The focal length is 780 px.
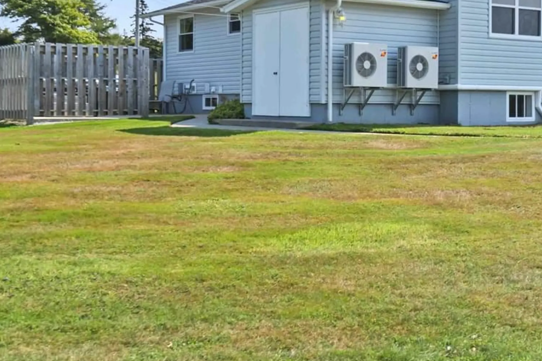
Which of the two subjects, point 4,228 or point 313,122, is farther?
point 313,122

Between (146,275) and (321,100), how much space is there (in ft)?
38.1

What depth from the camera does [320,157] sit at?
9.94 meters

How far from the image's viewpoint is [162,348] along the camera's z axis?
3.55m

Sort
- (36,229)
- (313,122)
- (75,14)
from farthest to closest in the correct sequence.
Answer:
(75,14)
(313,122)
(36,229)

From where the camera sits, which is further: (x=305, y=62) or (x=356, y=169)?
(x=305, y=62)

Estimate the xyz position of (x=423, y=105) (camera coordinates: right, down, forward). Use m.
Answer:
(3.42, -1.69, 17.21)

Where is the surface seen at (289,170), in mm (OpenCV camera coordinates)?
(219, -120, 8899)

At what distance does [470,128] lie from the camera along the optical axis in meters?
15.1

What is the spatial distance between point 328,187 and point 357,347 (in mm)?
4337

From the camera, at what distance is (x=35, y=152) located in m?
11.6

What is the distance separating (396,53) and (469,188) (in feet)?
30.5

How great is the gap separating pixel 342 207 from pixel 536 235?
1.76m

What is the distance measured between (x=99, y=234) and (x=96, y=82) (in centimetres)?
1544

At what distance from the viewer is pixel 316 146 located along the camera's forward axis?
11.2 m

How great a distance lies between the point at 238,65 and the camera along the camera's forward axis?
72.2 ft

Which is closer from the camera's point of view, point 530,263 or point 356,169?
point 530,263

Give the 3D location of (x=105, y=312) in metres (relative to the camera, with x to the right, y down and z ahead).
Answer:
(-0.82, 0.65, 4.06)

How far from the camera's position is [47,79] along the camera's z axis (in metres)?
19.7

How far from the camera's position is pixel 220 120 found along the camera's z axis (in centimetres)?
1785

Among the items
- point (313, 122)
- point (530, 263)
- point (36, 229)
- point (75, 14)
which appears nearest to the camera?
point (530, 263)

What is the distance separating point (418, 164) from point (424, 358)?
6062mm

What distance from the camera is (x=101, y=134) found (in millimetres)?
14481
